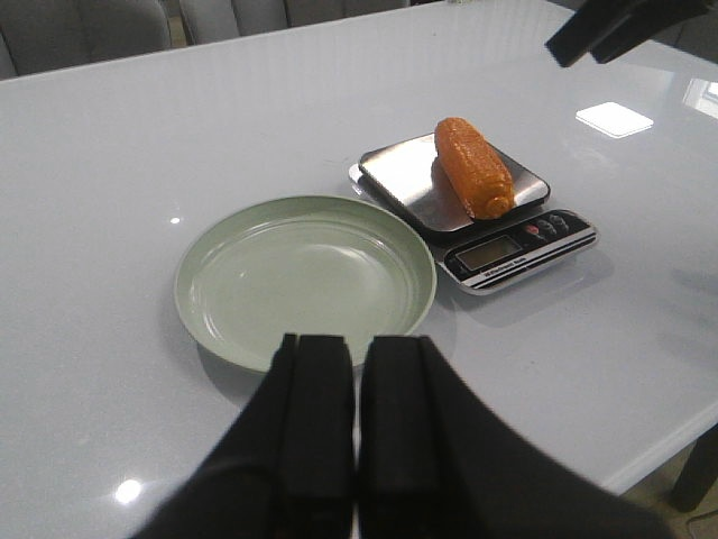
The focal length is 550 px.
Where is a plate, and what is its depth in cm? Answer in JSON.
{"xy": [297, 264], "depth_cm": 46.0}
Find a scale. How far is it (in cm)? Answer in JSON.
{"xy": [487, 255], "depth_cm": 44.5}
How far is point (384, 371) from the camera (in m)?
0.101
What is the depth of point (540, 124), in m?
0.673
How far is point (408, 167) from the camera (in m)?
0.518
